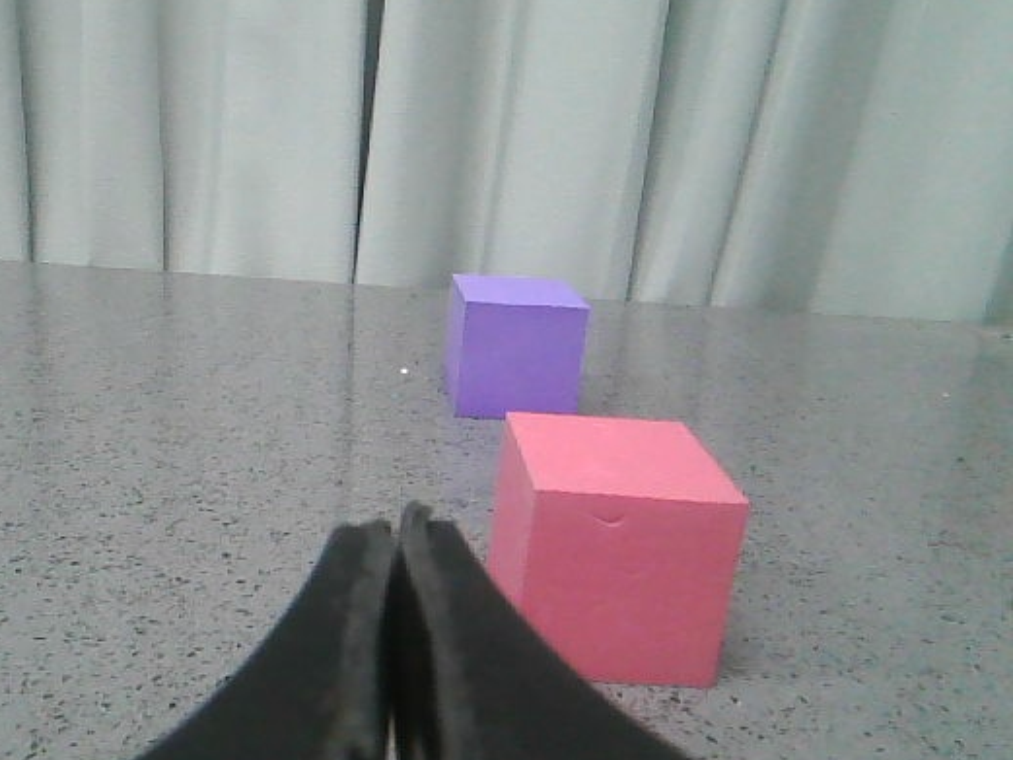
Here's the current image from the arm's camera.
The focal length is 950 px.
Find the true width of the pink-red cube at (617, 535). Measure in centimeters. about 7.5 centimeters
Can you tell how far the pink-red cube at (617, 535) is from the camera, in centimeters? about 26.3 centimeters
